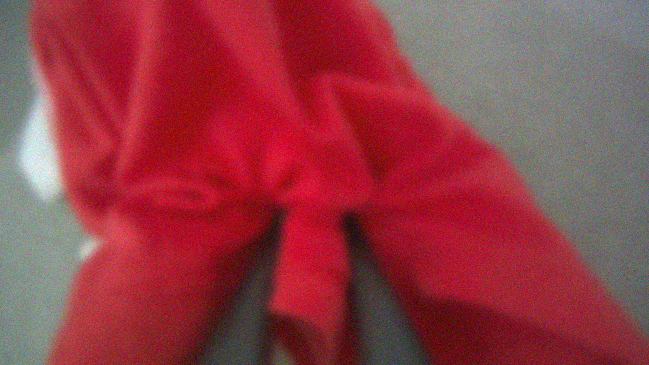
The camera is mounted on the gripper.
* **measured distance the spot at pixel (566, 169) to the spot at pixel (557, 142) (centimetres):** 1.6
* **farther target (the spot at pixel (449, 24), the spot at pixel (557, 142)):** spot at pixel (449, 24)
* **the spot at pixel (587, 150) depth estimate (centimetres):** 12.8
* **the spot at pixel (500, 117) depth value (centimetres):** 13.5
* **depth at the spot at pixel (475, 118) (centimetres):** 13.4
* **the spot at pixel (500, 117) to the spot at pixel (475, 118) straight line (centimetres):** 1.5
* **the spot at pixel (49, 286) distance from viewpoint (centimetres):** 12.6
